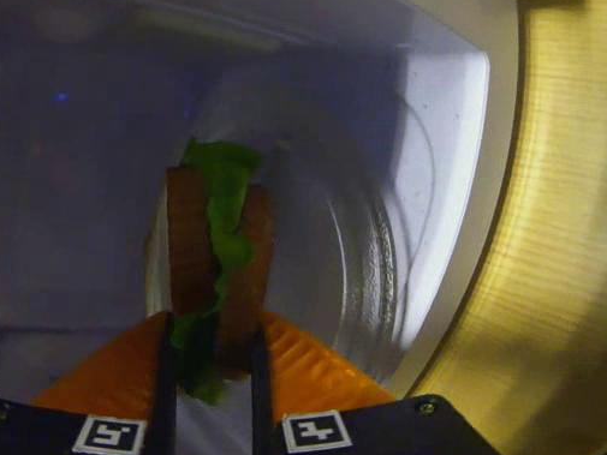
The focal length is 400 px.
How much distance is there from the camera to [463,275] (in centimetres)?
14.9

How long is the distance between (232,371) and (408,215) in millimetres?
87

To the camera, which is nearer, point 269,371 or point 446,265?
point 269,371

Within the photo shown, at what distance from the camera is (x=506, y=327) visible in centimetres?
16.0

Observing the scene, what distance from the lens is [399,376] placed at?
15.9 cm

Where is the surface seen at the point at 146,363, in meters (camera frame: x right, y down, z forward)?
(-0.043, 0.048, 0.102)

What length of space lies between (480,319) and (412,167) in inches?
3.85

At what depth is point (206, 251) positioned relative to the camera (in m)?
0.115

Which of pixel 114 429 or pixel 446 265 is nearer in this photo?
pixel 114 429

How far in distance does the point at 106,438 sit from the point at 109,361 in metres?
0.040

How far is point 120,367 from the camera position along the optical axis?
9.7 cm

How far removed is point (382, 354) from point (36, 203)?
0.836 feet

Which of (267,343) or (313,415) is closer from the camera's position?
(313,415)

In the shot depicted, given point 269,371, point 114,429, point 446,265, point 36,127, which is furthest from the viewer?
point 36,127

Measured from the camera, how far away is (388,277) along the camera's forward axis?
0.148 metres

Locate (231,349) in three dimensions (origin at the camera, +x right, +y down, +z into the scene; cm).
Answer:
(-2.1, 4.7, 12.0)

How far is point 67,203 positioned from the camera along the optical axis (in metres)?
0.248

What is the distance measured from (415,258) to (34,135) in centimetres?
25.1

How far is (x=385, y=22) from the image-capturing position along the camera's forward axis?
0.098m

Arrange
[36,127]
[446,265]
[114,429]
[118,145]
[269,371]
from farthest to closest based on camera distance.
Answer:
[118,145], [36,127], [446,265], [269,371], [114,429]

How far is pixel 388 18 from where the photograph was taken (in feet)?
0.312

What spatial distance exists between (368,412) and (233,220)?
0.074 meters

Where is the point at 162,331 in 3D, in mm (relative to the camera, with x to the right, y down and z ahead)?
(-45, 42, 119)
